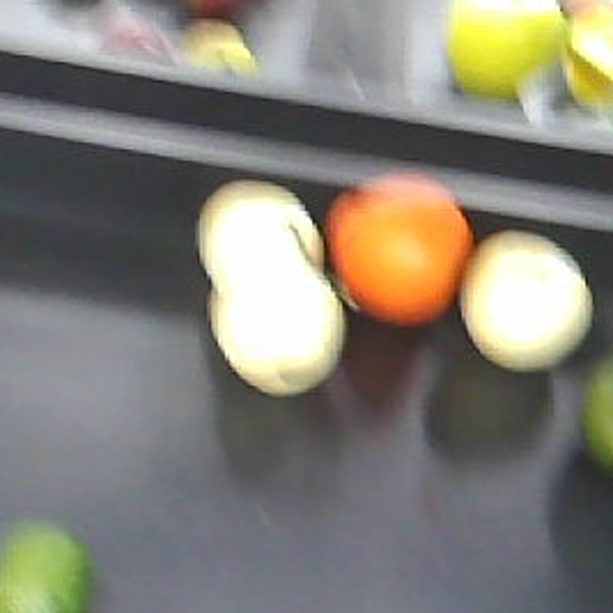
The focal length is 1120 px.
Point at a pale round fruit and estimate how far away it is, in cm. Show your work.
Position in the image: (524, 290)
Edge pixels: (462, 301), (591, 301)
Size in the image = 591 - 462 = 129 px
Real size ~ 8.5 cm
Distance = focal length * real size / size in the image = 1120 * 8.5 / 129 = 73.8 cm
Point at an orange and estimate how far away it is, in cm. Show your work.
Position in the image: (398, 230)
Edge pixels: (337, 275), (468, 226)
Size in the image = sqrt((468 - 337)**2 + (275 - 226)**2) = 140 px
Real size ~ 9.6 cm
Distance = focal length * real size / size in the image = 1120 * 9.6 / 140 = 76.8 cm
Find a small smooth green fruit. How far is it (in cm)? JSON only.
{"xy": [40, 582], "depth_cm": 55.9}
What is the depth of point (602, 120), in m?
1.005
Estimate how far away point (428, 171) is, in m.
0.939
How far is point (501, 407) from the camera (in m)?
0.765
